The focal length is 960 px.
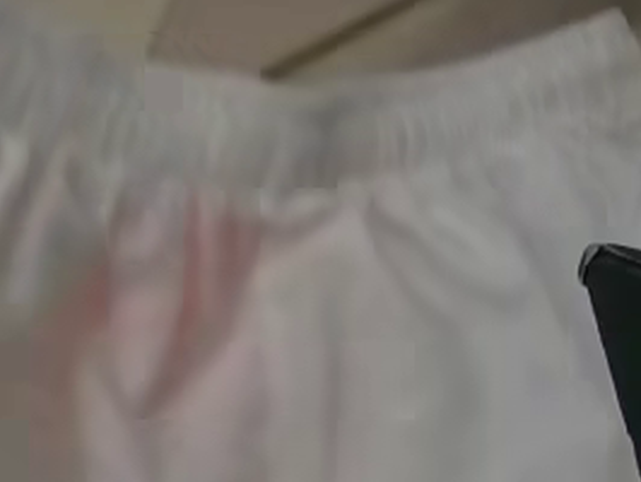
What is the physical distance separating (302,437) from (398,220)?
0.08 metres

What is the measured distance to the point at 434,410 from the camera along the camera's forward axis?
0.889ft

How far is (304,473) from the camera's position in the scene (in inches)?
10.74

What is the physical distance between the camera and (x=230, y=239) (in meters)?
0.34

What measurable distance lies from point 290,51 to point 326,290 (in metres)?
0.15

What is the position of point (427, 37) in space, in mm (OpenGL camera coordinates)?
(44, 85, -405)

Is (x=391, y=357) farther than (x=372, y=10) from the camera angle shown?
No

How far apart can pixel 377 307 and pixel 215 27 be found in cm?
22.1

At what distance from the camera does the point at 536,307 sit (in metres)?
0.28

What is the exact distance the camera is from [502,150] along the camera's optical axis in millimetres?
334

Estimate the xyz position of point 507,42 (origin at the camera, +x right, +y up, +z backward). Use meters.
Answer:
(0.072, 0.078, -0.383)

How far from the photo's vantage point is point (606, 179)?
303 mm

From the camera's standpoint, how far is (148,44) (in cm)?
48.0

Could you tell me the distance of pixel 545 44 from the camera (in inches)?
14.50

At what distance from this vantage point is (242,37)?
0.45 meters

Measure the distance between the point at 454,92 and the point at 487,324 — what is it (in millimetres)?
115

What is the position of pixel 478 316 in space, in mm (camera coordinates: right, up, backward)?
(45, -22, -285)

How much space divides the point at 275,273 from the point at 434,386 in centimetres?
7.2

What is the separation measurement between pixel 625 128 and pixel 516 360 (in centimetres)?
9.8
